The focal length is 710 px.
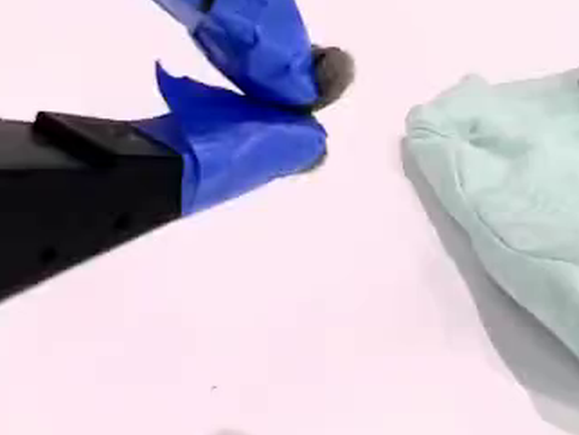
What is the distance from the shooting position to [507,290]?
0.102 metres

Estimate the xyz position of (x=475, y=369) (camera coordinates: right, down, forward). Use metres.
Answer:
(0.026, 0.021, 0.098)

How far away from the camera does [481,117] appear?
0.481 feet

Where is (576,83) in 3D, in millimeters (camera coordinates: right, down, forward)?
(65, -31, 155)

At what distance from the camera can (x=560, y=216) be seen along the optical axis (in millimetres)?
110

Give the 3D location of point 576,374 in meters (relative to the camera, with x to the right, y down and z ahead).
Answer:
(0.039, 0.021, 0.093)

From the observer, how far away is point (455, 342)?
0.103 m

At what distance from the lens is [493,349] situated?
10.0 centimetres

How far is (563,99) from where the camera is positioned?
149 millimetres

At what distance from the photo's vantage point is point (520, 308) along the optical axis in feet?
0.343

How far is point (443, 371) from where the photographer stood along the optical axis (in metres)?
0.099

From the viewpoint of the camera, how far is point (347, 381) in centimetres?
10.1
